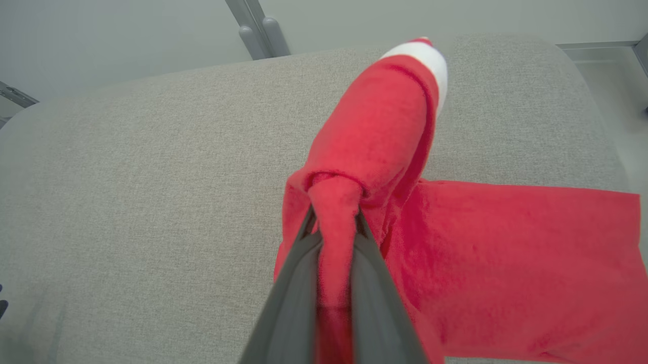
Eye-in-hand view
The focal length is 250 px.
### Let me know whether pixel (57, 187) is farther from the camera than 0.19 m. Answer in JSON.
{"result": true}

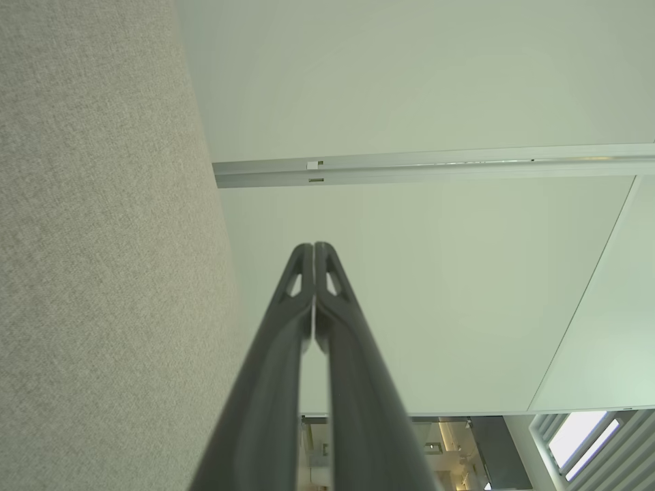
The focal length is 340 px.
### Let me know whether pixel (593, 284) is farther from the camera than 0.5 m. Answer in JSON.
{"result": true}

